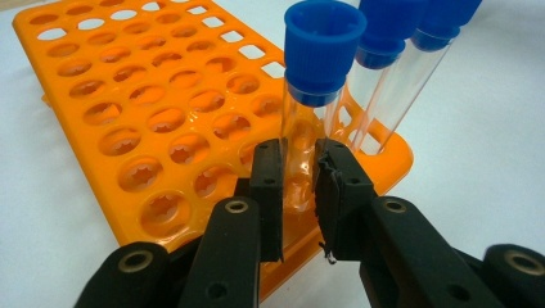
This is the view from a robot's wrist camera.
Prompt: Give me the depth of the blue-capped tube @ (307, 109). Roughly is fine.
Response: Maybe 6 cm.

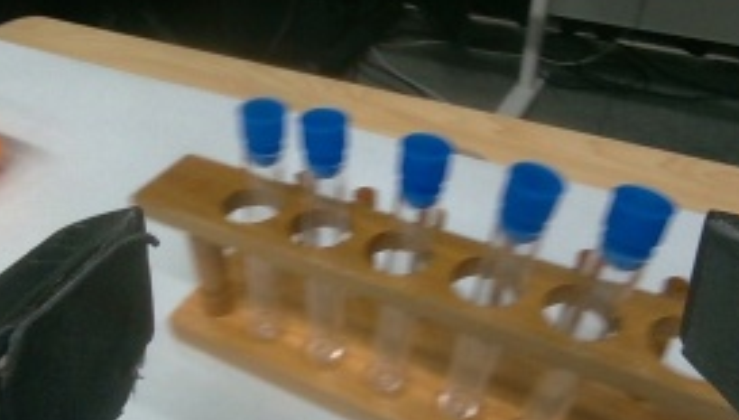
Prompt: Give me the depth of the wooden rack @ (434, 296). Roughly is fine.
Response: Maybe 18 cm.

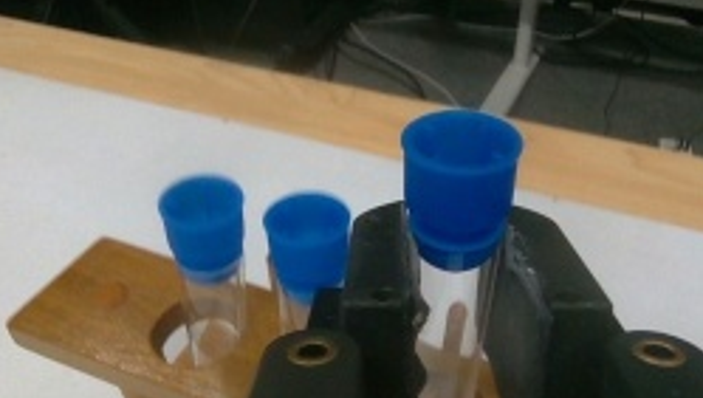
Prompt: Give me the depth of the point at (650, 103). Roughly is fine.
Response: Maybe 156 cm.

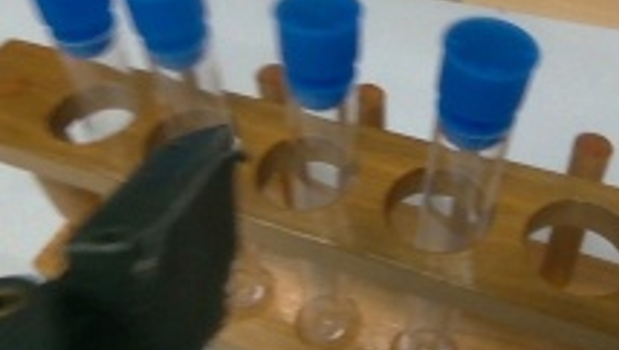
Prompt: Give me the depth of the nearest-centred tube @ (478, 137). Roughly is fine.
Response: Maybe 11 cm.

